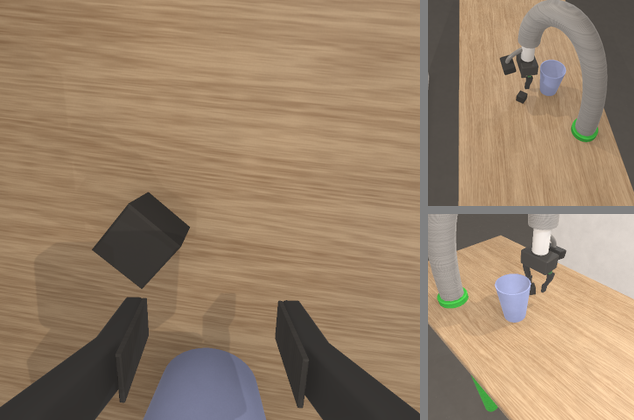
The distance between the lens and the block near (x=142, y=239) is 11 centimetres.
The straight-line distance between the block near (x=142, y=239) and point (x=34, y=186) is 8 centimetres.
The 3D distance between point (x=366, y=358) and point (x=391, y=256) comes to 7 centimetres.
